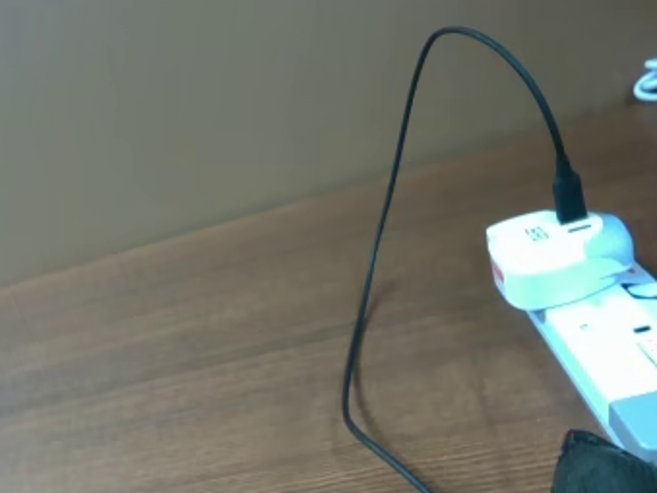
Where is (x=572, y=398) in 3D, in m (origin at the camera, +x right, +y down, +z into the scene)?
(0.121, 0.076, 0.335)

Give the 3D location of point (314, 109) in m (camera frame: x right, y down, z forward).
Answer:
(-0.014, -0.130, 0.599)

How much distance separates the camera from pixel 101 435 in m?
0.396

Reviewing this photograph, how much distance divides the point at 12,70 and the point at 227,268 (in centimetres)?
27.3

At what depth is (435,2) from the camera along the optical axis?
0.564m

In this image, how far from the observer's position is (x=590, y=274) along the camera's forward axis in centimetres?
35.2

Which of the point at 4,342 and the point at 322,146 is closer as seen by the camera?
the point at 4,342

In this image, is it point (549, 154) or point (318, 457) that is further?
point (549, 154)

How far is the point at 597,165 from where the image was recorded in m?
0.535

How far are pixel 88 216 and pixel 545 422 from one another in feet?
1.569

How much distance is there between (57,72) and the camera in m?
0.553

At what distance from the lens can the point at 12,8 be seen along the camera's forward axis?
522mm

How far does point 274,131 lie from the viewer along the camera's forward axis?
60.4cm

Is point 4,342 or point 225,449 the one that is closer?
point 225,449

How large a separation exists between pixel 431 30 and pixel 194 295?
31.7cm

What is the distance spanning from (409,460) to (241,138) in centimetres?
37.3

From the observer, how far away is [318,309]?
1.507 ft

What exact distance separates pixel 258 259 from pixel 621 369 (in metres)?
0.311

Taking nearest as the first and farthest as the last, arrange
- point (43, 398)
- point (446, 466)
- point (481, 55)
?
point (446, 466), point (43, 398), point (481, 55)

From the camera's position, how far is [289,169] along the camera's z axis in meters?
0.624

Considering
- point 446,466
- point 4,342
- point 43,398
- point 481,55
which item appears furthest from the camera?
point 481,55

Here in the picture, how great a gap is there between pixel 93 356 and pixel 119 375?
4.6 centimetres

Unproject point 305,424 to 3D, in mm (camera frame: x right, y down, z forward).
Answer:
(-14, 101, 363)
